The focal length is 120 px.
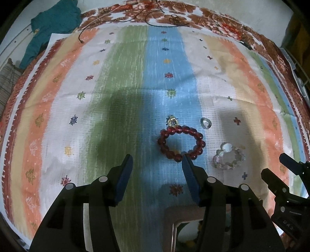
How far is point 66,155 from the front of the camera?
16.2 centimetres

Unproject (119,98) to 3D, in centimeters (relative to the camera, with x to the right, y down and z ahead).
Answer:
(-7.1, -5.6, 21.4)

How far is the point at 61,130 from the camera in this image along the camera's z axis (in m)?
0.18

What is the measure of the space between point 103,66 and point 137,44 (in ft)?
0.42

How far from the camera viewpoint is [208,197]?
6.3 centimetres

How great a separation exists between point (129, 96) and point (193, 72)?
0.16 metres

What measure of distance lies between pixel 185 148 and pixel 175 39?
14.25 inches

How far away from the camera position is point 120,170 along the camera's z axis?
0.09 m

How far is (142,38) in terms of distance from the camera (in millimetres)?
307

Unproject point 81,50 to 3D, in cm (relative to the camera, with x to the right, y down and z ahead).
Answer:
(-25.4, -26.0, 27.6)

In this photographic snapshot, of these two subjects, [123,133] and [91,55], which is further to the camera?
[91,55]

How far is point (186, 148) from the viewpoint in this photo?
19.1cm

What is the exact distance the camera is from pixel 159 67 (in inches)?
10.09

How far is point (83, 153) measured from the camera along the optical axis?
168mm

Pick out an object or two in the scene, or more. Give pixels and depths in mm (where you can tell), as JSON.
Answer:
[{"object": "teal garment", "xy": [52, 25]}, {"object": "small gold ring", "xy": [172, 121]}, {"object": "striped cloth", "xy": [126, 81], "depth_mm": 233}, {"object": "clear ring", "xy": [206, 122]}, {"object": "pale pastel bead bracelet", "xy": [229, 158]}, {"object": "dark red bead bracelet", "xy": [179, 144]}]

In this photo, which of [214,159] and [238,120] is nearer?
[214,159]

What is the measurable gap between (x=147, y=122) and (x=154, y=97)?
0.178ft

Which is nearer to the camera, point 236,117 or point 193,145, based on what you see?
point 193,145
